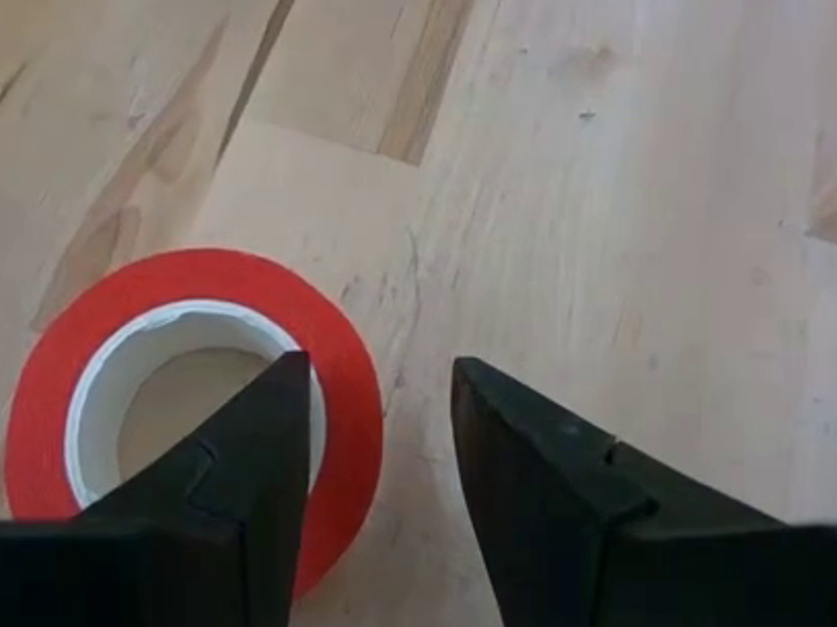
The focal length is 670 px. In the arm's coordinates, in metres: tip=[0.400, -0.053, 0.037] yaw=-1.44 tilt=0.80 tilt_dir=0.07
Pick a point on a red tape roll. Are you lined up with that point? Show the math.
Red tape roll: pixel (219, 274)
Where the gripper would land if it went straight down: (384, 382)
Gap right in the picture ≈ -0.029 m
Gap up in the picture ≈ 0.019 m
Picture right, in the arm's axes = (cos(yaw), sin(yaw)) = (cos(-1.44), sin(-1.44)) = (0.130, -0.991)
Picture up, in the arm's axes = (-sin(yaw), cos(yaw)) = (0.991, 0.130)
Move = gap right * picture right + gap up * picture up = -0.029 * (0.130, -0.991) + 0.019 * (0.991, 0.130) = (0.015, 0.031) m
Target = tip + move = (0.400, -0.053) + (0.015, 0.031) = (0.415, -0.022) m
Length of the move = sqrt(0.015^2 + 0.031^2) = 0.034 m
Lined up (within 0.02 m)? 0.034 >= 0.02, so no
